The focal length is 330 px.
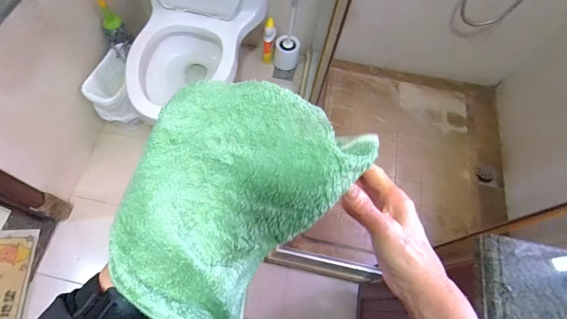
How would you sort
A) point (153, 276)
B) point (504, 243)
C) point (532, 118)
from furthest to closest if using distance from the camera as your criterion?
1. point (532, 118)
2. point (504, 243)
3. point (153, 276)

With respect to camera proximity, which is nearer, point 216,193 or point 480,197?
point 216,193

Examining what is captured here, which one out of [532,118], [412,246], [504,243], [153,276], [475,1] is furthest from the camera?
[532,118]

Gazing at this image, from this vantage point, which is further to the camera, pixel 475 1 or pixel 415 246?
pixel 475 1

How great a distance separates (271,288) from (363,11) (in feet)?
3.794

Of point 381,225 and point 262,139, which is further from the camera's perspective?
point 381,225

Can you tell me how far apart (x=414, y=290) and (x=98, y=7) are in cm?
134.1

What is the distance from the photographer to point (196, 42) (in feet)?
4.374

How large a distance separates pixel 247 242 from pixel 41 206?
1177 mm

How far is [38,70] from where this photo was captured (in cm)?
100.6

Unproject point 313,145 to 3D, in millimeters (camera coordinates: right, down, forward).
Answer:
(21, -10, 245)

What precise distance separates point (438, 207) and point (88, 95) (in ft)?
4.667

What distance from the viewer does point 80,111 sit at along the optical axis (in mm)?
1189

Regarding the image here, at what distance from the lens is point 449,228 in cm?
134.4

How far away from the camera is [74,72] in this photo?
113.1cm

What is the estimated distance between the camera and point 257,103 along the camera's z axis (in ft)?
0.794

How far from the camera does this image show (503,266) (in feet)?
1.625

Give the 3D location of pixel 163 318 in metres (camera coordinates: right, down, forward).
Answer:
(-0.087, 0.115, 0.235)

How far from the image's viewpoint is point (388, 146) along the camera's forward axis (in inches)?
57.04

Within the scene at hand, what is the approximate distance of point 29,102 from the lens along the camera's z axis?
100.3 cm

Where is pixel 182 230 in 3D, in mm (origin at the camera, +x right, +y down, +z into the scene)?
(-75, 52, 240)

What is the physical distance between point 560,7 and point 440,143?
0.634 metres

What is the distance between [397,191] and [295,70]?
4.453ft
